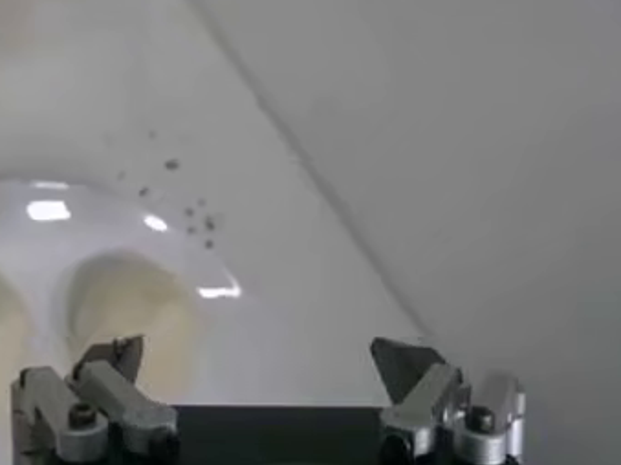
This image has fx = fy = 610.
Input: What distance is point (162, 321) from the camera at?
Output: 39.1cm.
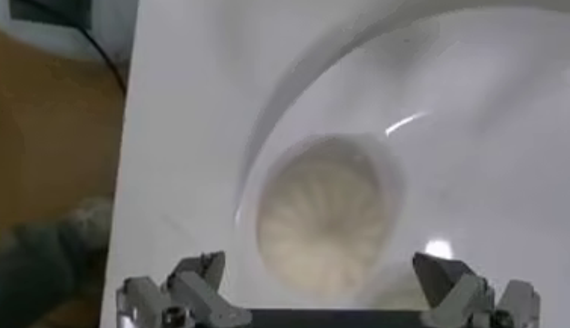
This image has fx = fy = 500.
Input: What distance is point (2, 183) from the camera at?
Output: 124.0cm.
